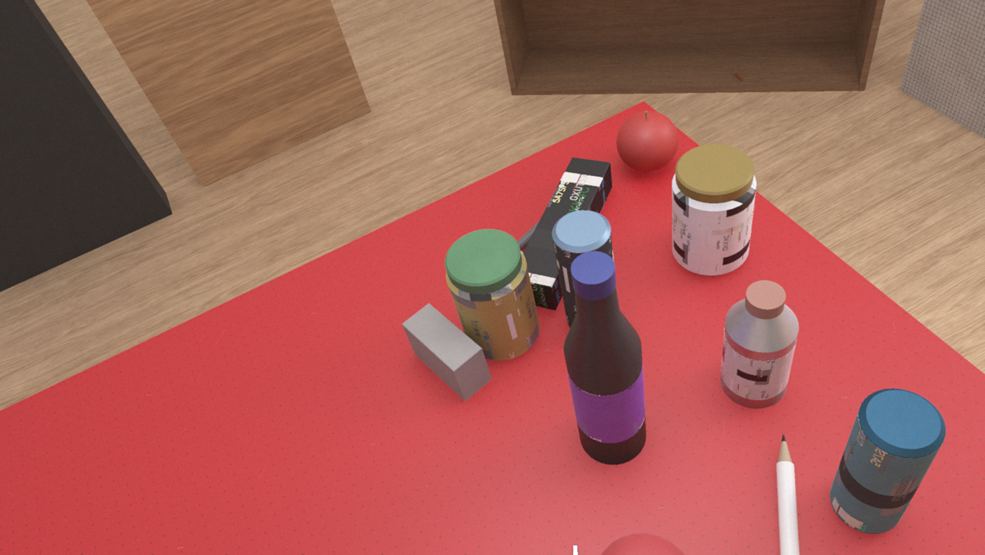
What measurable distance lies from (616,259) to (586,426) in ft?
0.805

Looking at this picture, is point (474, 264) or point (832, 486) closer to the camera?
point (832, 486)

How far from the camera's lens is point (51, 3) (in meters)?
3.070

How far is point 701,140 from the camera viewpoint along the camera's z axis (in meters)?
1.816

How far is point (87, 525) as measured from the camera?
718 millimetres

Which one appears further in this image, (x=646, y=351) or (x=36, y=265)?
(x=36, y=265)

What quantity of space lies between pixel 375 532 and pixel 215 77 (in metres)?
1.536

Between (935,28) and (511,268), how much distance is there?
1456 millimetres

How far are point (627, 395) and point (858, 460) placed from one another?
6.57 inches

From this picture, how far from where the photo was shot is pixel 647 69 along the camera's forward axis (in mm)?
2017

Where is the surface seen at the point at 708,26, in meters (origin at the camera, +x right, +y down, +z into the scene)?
(0.576, -0.670, 1.997)

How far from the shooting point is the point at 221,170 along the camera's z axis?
2.044 m

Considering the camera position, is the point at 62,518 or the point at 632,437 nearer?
the point at 632,437

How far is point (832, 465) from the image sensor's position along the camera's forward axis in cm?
62.6

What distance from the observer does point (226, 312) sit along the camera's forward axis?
0.871 m

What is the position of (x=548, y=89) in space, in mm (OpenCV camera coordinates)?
(153, -514, 2039)

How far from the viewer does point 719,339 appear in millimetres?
727
